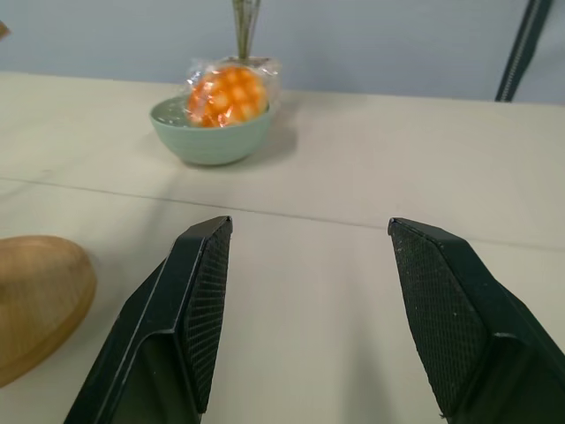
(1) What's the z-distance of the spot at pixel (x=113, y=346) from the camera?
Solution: 56 millimeters
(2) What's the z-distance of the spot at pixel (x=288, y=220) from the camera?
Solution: 316 millimeters
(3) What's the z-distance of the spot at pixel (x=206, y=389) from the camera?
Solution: 71 millimeters
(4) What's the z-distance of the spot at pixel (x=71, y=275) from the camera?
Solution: 248 millimeters
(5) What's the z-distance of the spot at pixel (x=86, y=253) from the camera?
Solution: 283 millimeters
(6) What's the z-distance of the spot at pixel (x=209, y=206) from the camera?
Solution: 341 millimeters
